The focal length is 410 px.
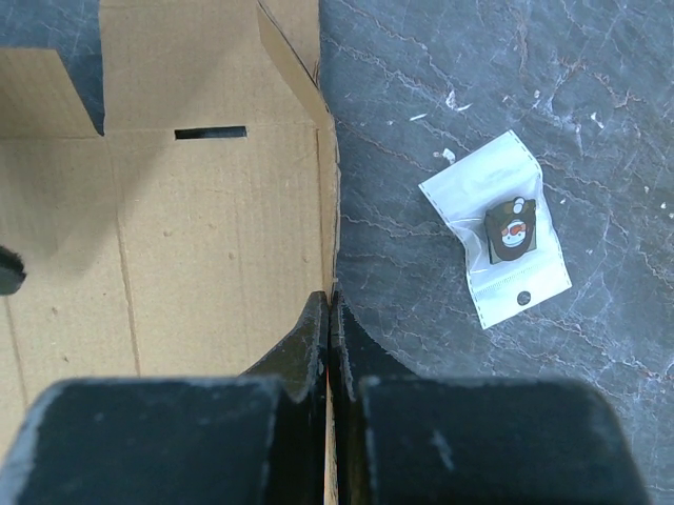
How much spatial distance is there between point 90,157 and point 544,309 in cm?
22.3

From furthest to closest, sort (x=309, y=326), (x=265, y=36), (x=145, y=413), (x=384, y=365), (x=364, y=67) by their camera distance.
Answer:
1. (x=364, y=67)
2. (x=265, y=36)
3. (x=309, y=326)
4. (x=384, y=365)
5. (x=145, y=413)

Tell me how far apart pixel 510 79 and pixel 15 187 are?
22.2 centimetres

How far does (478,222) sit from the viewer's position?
0.619 feet

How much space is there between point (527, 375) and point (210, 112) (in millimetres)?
200

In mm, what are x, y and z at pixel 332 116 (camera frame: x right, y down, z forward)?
(-1, -58, 173)

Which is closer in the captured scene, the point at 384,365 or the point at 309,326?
the point at 384,365

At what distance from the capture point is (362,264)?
0.644 feet

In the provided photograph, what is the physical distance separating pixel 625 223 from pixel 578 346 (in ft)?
0.222

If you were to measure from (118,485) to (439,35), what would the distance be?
0.203m

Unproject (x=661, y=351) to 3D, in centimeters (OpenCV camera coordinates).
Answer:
(17.7, 5.4, 22.1)

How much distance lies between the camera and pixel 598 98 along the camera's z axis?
196 mm

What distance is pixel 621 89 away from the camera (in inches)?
7.75

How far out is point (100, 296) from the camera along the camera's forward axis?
17.7cm

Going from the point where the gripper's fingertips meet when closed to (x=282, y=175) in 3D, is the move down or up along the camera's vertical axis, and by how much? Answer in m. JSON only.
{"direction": "up", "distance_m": 0.051}

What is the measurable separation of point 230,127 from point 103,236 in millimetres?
71

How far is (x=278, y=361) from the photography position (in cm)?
8.8

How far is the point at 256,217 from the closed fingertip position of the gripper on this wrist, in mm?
52

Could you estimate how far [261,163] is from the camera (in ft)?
0.561

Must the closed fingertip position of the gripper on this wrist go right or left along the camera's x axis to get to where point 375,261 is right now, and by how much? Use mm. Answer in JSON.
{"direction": "right", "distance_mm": 21}

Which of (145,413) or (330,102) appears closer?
(145,413)

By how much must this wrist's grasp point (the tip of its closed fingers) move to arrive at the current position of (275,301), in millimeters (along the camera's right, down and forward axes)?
(-24, 3, 34)

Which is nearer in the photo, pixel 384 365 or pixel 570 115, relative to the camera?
pixel 384 365

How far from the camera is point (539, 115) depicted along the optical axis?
195 millimetres

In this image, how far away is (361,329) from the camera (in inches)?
4.27

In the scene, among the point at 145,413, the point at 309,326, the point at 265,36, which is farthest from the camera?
the point at 265,36

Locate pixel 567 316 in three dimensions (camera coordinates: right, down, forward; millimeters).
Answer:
(120, 33, 211)
